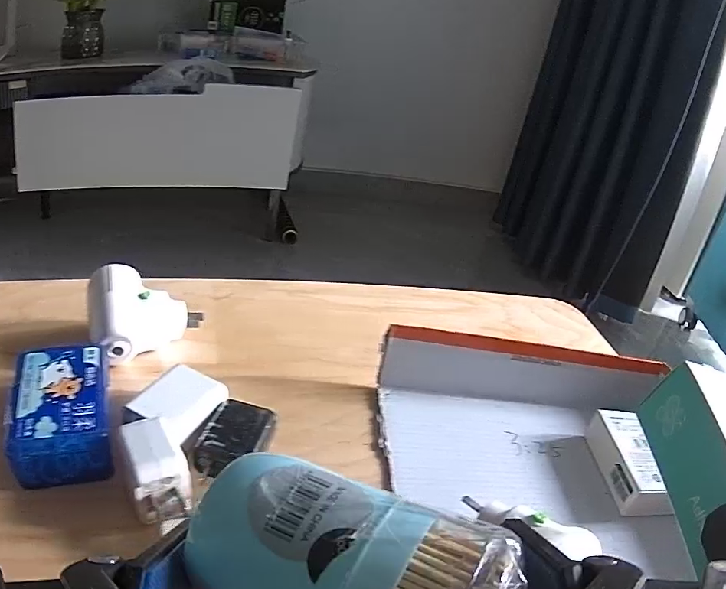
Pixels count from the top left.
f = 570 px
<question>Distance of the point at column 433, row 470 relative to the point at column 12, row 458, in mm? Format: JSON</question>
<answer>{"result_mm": 230}</answer>
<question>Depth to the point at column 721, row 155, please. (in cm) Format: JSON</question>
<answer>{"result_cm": 141.7}</answer>
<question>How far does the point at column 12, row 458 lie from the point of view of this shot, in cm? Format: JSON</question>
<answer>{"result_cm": 24.0}</answer>
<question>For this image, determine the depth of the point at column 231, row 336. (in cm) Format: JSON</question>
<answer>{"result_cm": 40.0}</answer>
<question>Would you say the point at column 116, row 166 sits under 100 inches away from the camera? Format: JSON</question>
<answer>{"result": true}</answer>
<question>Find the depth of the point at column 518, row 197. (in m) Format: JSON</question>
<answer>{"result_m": 1.585}</answer>
